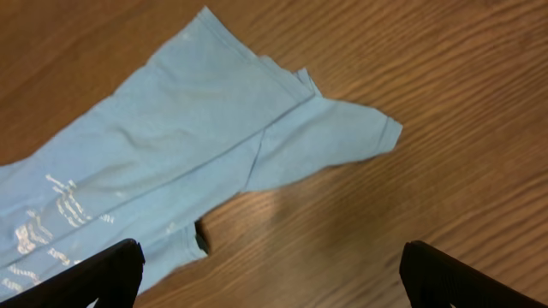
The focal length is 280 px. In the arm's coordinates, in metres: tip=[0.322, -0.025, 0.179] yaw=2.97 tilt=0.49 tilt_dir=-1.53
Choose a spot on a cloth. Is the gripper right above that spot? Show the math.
Cloth: at (217, 127)
Where the gripper would land: (293, 197)
Error right in the picture ~ -0.081 m
Error up in the picture ~ 0.072 m
Picture right, in the arm's axes = (cos(yaw), sin(yaw)) = (cos(2.97), sin(2.97)) = (-0.985, 0.171)
Picture up, in the arm's axes = (-sin(yaw), cos(yaw)) = (-0.171, -0.985)
Move = error right * picture right + error up * picture up = -0.081 * (-0.985, 0.171) + 0.072 * (-0.171, -0.985) = (0.067, -0.085) m
Target = tip + move = (0.322, -0.025) + (0.067, -0.085) = (0.389, -0.110) m
Length of the move = sqrt(0.067**2 + (-0.085)**2) = 0.108 m
Lined up (within 0.02 m)? 0.108 >= 0.02, so no
